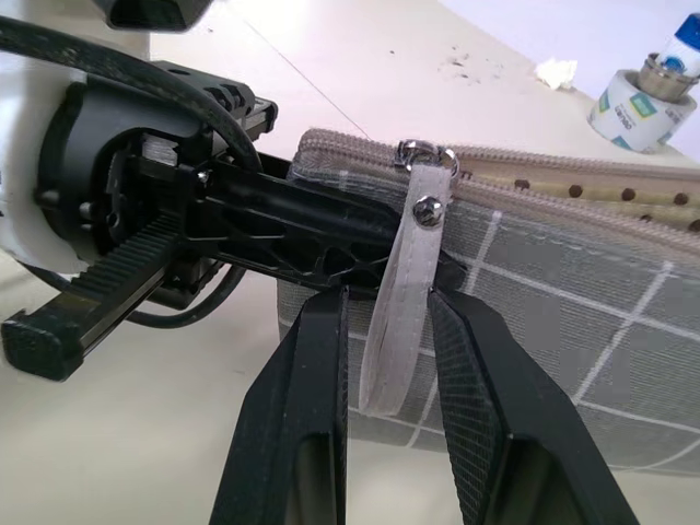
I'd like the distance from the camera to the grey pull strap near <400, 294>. 0.103 m
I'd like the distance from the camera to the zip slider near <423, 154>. 0.103 m
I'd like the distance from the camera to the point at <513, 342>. 0.072 m
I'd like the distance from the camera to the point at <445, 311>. 0.089 m
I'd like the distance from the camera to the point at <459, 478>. 0.075 m
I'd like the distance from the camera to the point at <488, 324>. 0.077 m
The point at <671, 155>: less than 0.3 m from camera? no
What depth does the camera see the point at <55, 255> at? 0.118 m
